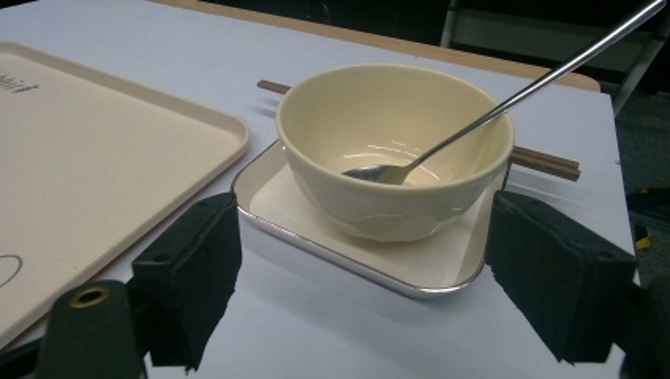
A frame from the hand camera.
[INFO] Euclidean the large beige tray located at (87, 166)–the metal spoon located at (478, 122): 0.26 meters
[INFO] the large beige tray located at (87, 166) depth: 0.25 meters
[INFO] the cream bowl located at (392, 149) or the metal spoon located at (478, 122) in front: the metal spoon
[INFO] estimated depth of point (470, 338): 0.16 meters
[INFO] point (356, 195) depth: 0.14 meters
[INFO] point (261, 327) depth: 0.16 meters
